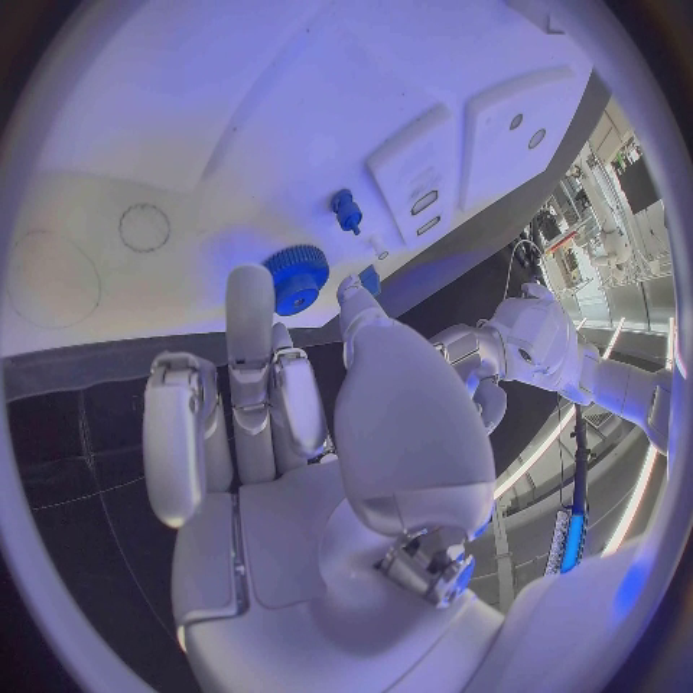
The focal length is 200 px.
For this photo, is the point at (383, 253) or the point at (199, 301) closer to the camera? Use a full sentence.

Looking at the point at (383, 253) and the point at (199, 301), what sits nearer the lens is the point at (199, 301).

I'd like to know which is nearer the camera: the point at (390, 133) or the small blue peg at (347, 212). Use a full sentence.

Looking at the point at (390, 133) and the small blue peg at (347, 212), the camera sits closer to the point at (390, 133).

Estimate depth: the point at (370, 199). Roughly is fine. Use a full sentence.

In this image, the depth of the point at (370, 199) is roughly 114 mm.

